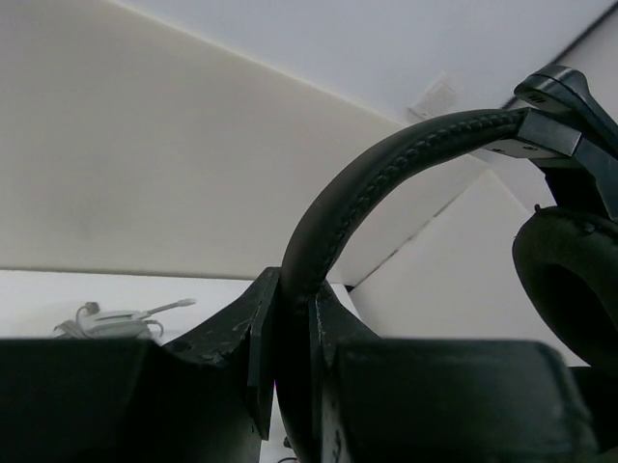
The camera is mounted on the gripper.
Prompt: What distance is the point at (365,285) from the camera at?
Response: Depth: 122.2cm.

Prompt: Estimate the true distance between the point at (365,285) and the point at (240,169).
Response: Straight line: 70.5cm.

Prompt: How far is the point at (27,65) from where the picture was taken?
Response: Approximately 40.1cm.

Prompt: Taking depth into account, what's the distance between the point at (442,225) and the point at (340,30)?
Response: Roughly 65.2cm in a straight line.

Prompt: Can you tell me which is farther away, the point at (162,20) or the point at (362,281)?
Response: Probably the point at (362,281).

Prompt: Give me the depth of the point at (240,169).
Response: The camera is 64.5cm from the point at (240,169).

